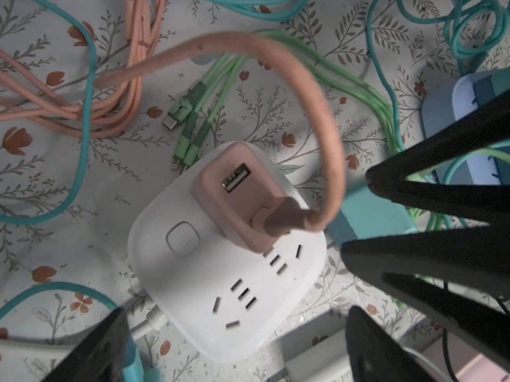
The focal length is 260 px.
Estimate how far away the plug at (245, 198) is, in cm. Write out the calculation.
Physical size ≈ 3.7 cm
Endpoints: (211, 161), (279, 236)
Apparent size = sqrt((279 - 211)^2 + (236 - 161)^2) = 101 px
Distance = focal length * physical size / apparent size = 260 * 3.7 / 101 = 9.5 cm
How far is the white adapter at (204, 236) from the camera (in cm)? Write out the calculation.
Physical size ≈ 9.6 cm
Endpoints: (160, 193), (286, 316)
Apparent size = sqrt((286 - 160)^2 + (316 - 193)^2) = 176 px
Distance = focal length * physical size / apparent size = 260 * 9.6 / 176 = 14.2 cm
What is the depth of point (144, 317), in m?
0.160
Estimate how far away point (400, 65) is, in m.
0.229
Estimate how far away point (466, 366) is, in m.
0.176
